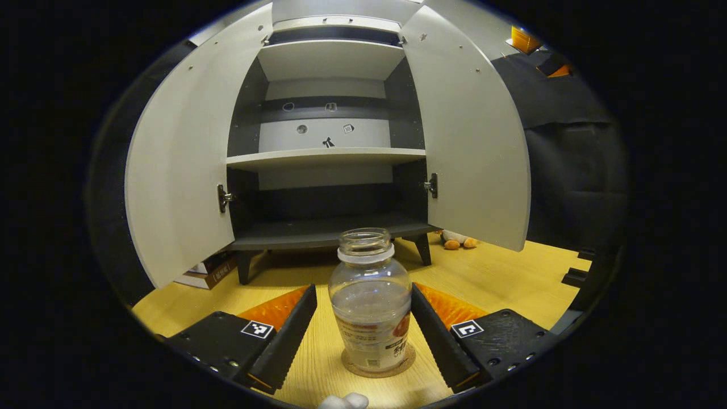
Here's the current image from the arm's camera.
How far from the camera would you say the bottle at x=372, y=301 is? Roughly 106 millimeters.
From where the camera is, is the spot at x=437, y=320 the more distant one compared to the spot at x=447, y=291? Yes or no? No.
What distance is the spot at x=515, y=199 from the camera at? Roughly 181 millimeters.
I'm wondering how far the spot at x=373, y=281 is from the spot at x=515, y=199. Roughly 222 millimeters.
